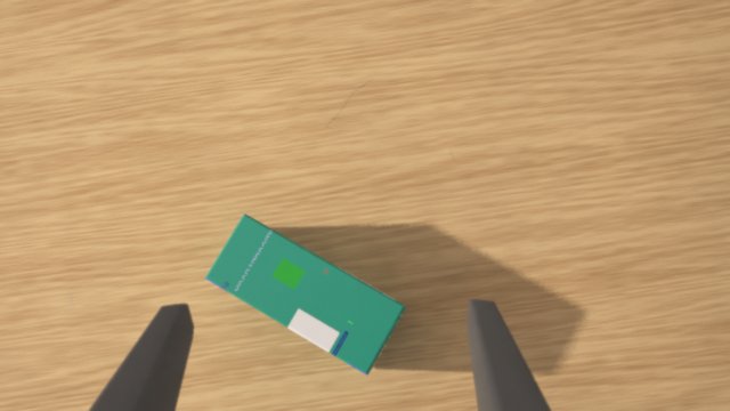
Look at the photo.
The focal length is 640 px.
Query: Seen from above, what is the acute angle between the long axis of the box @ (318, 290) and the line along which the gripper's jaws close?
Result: 31 degrees.
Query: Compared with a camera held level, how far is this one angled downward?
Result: 79 degrees.
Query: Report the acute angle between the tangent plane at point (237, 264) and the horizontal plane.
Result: 0 degrees.
